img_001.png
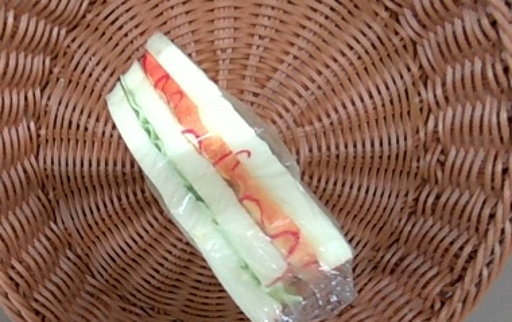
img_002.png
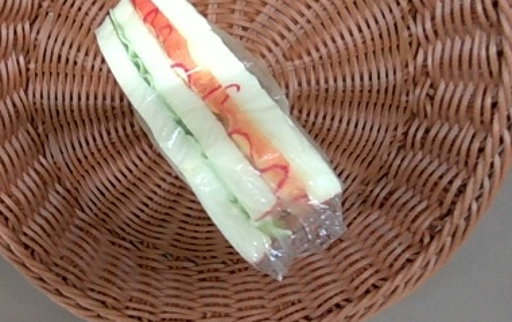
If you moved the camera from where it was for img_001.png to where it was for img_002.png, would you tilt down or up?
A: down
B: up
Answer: A
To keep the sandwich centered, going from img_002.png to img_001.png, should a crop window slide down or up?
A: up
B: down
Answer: B
